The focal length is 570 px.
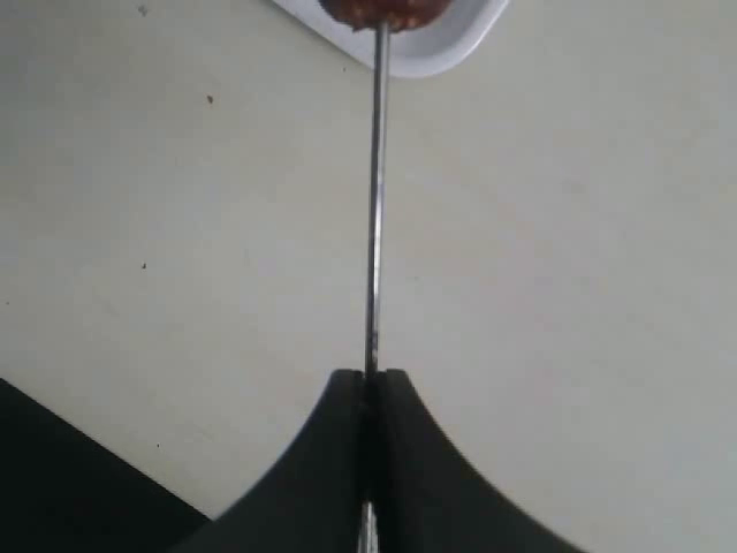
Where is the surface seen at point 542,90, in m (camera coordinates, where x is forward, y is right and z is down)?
(0.217, 0.067, -0.062)

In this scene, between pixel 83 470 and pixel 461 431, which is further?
pixel 83 470

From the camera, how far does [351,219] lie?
9.35 inches

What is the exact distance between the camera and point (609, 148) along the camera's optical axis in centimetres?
21.5

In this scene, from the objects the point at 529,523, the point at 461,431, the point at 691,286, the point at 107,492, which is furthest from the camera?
the point at 107,492

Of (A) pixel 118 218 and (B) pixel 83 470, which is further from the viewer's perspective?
(B) pixel 83 470

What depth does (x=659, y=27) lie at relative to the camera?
8.13 inches

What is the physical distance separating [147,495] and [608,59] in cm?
27.6

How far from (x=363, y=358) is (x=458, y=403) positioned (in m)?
0.044

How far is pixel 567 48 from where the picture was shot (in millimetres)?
213

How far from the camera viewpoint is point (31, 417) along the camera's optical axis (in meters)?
0.281

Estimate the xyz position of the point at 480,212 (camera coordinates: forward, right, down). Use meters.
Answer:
(0.227, 0.046, -0.017)

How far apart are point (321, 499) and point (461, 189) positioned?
171mm

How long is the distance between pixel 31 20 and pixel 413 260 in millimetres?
201

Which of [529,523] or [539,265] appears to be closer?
[529,523]

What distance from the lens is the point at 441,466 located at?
0.081 metres

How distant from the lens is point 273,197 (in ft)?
0.798

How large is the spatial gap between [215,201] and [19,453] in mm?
167

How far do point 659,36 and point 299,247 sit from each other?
0.158 metres

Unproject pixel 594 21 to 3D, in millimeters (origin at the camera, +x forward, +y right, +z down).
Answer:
(210, 84, -85)

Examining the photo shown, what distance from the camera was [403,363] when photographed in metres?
0.241

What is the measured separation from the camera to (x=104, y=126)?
10.01 inches

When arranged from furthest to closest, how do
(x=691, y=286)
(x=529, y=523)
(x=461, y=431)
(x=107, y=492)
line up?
(x=107, y=492)
(x=461, y=431)
(x=691, y=286)
(x=529, y=523)
